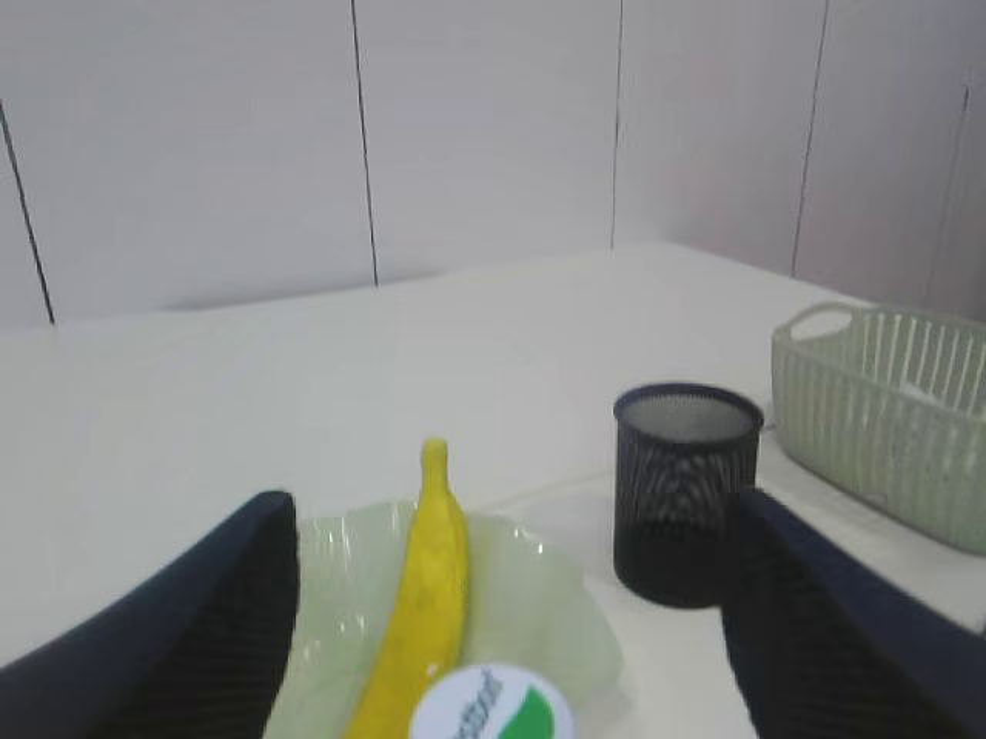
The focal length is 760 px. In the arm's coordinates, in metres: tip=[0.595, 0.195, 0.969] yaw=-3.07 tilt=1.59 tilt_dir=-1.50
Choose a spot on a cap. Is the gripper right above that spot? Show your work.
Cap: pixel (490, 705)
Spot straight below the gripper: below the picture
Offset right in the picture ≈ -0.002 m
Offset up in the picture ≈ 0.013 m
Picture right, in the arm's axes = (cos(yaw), sin(yaw)) = (cos(-3.07), sin(-3.07)) = (-0.997, -0.072)
Picture up, in the arm's axes = (-sin(yaw), cos(yaw)) = (0.072, -0.997)
Move = offset right * picture right + offset up * picture up = -0.002 * (-0.997, -0.072) + 0.013 * (0.072, -0.997) = (0.003, -0.013) m
New position = tip + move = (0.595, 0.195) + (0.003, -0.013) = (0.598, 0.182) m
Distance to move = sqrt(0.003^2 + (-0.013)^2) = 0.013 m
Lined up (within 0.02 m)? 0.013 < 0.02, so yes
